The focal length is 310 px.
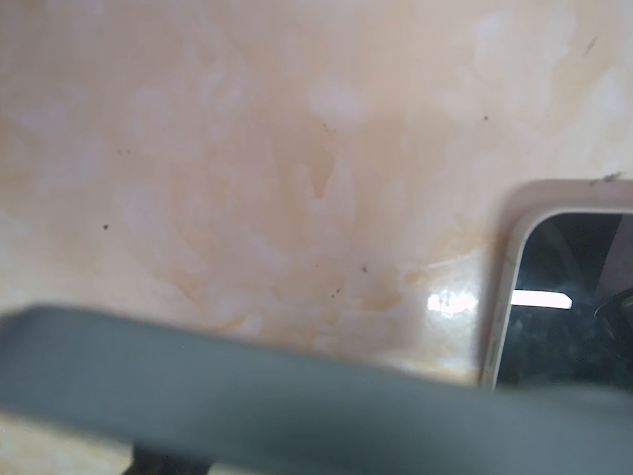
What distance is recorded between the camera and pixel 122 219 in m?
0.109

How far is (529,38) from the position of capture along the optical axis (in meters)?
0.083

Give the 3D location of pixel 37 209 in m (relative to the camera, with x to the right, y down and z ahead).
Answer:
(-0.094, -0.009, 0.110)

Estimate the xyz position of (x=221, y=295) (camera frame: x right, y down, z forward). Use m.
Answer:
(-0.034, 0.019, 0.114)

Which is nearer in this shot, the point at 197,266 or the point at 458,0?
the point at 458,0

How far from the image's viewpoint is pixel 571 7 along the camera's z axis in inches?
3.15

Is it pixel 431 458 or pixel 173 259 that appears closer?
pixel 431 458

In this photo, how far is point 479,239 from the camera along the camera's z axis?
0.327 ft

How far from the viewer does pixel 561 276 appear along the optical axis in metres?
0.099

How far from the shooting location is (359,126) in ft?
0.306

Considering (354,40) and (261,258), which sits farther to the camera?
(261,258)

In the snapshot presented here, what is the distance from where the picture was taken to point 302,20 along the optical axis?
87 millimetres

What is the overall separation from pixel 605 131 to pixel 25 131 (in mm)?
177

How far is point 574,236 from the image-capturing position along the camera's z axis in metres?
0.095

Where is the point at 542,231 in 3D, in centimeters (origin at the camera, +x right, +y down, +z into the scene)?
(7.1, -0.2, 9.6)

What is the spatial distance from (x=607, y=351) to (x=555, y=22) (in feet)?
0.329

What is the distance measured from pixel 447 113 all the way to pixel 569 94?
0.111ft

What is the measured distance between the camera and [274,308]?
0.113 meters

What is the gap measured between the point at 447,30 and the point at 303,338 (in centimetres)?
10.1

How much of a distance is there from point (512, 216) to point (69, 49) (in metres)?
0.142

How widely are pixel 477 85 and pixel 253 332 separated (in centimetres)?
10.5
